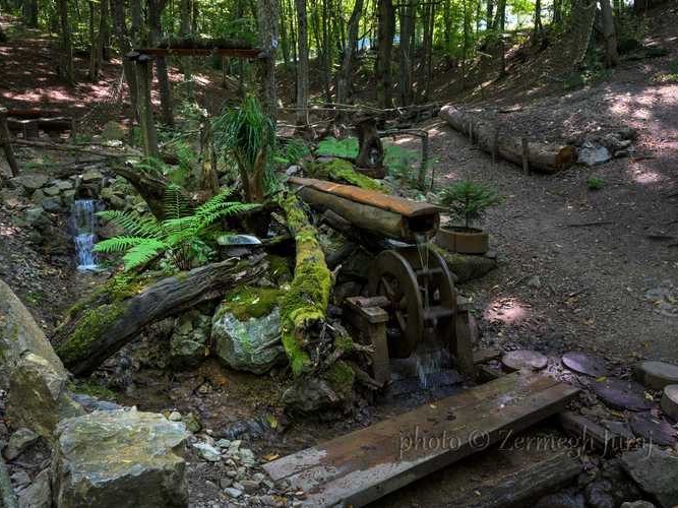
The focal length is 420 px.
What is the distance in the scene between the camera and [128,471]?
6.14 ft

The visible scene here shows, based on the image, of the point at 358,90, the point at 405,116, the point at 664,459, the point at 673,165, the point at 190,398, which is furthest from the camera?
the point at 358,90

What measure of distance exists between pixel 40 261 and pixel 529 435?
23.2 ft

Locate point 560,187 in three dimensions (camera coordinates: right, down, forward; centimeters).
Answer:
(468, -141, 907)

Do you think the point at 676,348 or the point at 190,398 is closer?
the point at 190,398

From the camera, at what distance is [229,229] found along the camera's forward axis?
18.5ft

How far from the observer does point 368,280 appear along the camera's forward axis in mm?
5695

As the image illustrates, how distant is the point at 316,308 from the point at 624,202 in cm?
694

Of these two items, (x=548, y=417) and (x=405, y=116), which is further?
(x=405, y=116)

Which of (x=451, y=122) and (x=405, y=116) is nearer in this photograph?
(x=451, y=122)

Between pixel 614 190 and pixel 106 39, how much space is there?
26649 mm

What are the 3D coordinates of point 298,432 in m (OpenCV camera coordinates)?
(-0.36, 1.59, 3.74)

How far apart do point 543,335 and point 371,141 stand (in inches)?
202

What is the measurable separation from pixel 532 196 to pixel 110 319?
8.41 meters

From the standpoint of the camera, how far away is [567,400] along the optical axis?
13.1 ft

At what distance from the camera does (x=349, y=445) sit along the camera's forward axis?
334 cm

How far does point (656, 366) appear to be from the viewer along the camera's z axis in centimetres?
433

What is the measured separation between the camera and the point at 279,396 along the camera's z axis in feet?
13.1

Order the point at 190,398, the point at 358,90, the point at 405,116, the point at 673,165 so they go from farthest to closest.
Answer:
the point at 358,90, the point at 405,116, the point at 673,165, the point at 190,398

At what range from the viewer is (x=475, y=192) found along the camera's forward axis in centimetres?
681

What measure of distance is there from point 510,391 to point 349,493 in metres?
2.06

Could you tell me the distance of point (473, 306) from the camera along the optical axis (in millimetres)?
4848

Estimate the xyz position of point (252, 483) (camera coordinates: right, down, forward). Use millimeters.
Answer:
(-568, 1502, 2743)
